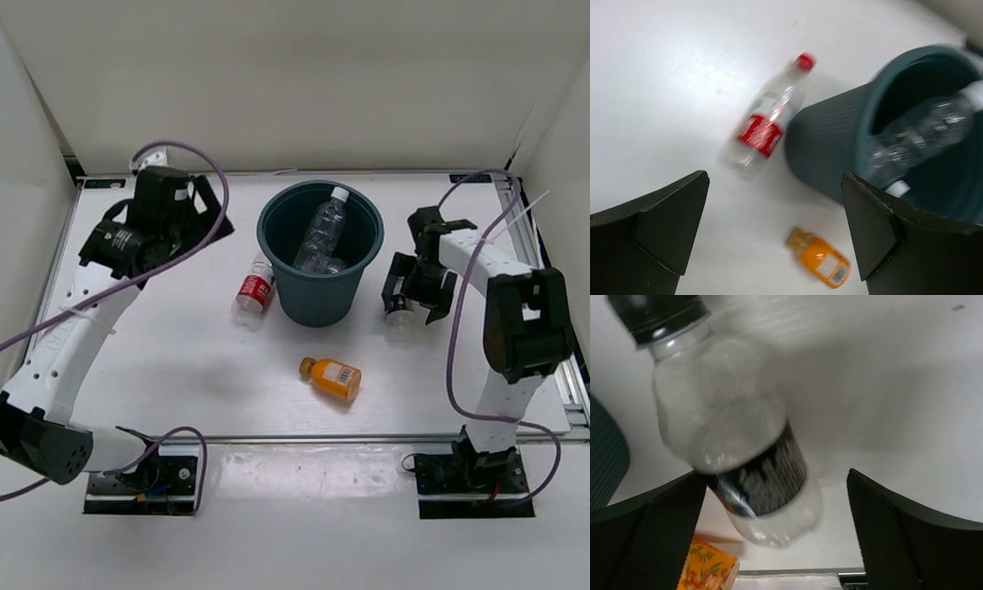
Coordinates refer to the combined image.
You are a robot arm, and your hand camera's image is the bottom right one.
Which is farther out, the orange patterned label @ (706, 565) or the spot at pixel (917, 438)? orange patterned label @ (706, 565)
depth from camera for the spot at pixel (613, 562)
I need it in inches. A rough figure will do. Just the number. 3
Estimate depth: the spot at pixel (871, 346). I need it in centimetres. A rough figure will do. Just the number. 12
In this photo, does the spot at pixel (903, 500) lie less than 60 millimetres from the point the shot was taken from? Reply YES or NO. NO
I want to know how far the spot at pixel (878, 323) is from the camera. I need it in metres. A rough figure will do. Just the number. 0.11
